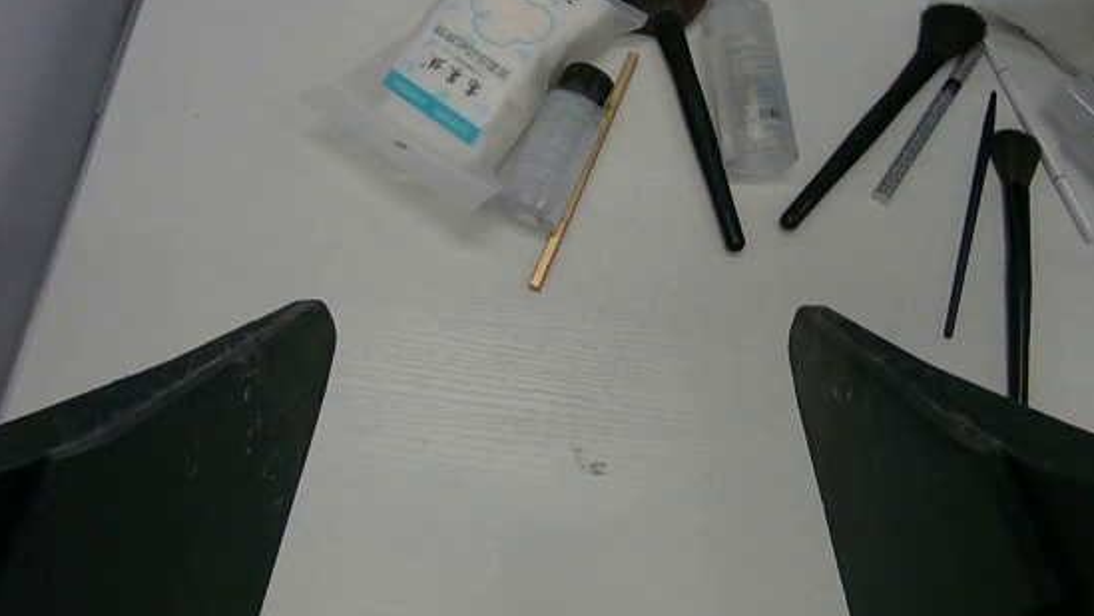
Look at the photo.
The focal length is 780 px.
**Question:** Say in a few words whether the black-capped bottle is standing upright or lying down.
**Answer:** lying down

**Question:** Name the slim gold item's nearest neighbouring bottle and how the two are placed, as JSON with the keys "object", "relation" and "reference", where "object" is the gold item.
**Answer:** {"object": "slim gold stick", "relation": "next to", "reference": "clear bottle with a black cap"}

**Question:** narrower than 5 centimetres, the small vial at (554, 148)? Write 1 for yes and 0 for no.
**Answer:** 1

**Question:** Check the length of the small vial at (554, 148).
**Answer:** 9.4 centimetres

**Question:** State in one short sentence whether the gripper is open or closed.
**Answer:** The gripper is open.

